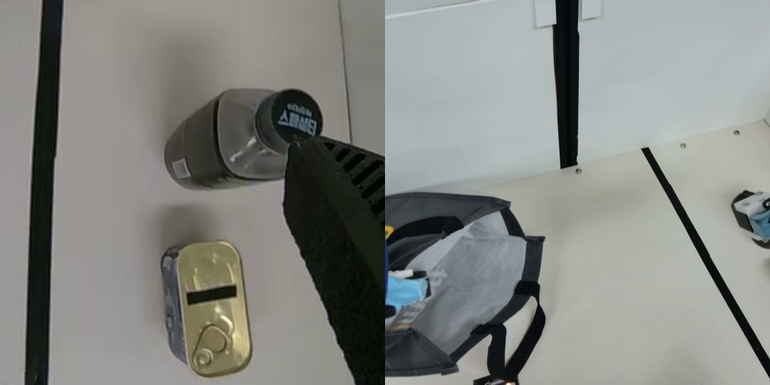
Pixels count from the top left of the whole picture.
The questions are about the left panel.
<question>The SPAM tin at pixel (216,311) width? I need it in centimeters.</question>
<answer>6.5 centimeters</answer>
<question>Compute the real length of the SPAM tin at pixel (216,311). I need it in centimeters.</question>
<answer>10.0 centimeters</answer>
